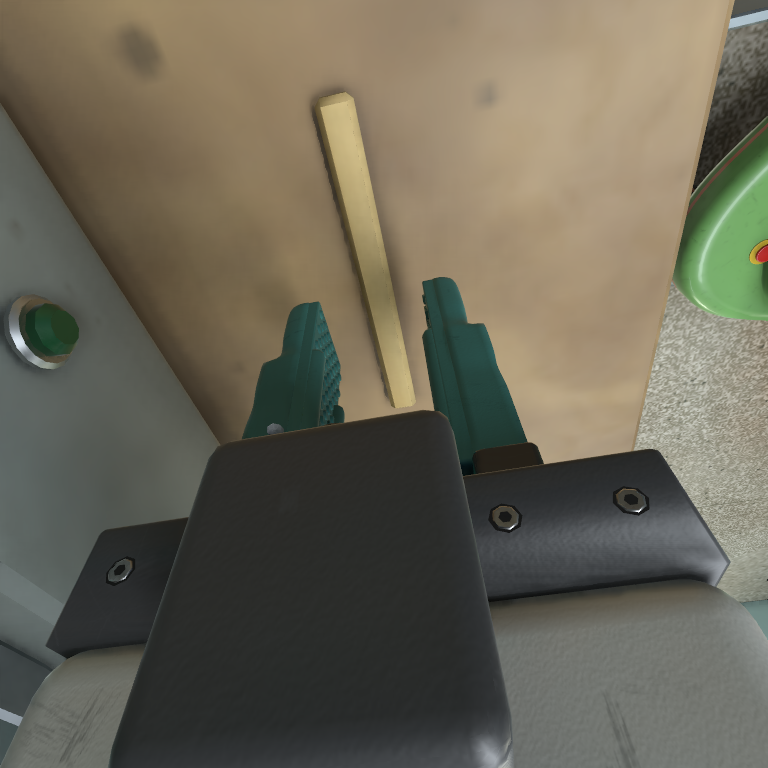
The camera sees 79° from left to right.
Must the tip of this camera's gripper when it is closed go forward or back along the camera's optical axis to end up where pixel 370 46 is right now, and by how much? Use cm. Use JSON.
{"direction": "back", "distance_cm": 2.4}

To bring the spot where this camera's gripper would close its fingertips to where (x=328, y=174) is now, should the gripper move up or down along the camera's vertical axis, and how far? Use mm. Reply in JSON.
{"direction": "up", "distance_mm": 51}

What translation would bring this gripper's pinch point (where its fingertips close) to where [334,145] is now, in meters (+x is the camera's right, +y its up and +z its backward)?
(-0.014, 0.055, 0.013)

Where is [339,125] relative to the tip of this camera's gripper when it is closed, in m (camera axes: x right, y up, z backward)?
(-0.012, 0.059, 0.017)

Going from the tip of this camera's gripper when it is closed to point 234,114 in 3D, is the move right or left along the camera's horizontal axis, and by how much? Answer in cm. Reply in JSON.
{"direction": "left", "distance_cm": 4.5}

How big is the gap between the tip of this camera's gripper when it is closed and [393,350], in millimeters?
39

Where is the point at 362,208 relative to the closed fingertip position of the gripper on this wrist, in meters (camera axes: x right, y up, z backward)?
(-0.005, 0.040, 0.000)

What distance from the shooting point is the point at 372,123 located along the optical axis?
146 millimetres

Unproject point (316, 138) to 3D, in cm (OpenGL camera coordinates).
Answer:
(-2.2, 7.9, -14.8)

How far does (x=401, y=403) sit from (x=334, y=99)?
0.409ft

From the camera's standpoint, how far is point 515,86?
0.141 meters

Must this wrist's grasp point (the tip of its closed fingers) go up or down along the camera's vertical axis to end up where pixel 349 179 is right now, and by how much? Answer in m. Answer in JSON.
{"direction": "up", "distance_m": 0.047}

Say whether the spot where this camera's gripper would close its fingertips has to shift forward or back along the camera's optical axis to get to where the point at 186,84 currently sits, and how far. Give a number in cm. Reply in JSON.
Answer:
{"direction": "back", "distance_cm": 2.0}

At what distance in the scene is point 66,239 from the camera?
5.47 inches

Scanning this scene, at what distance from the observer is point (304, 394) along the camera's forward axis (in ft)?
0.376

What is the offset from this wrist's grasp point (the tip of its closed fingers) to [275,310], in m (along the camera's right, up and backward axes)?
(-0.042, 0.010, -0.031)

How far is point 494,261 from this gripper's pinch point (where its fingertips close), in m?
0.056

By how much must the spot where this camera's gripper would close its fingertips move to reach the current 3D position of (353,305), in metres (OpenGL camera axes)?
(-0.011, 0.012, -0.031)
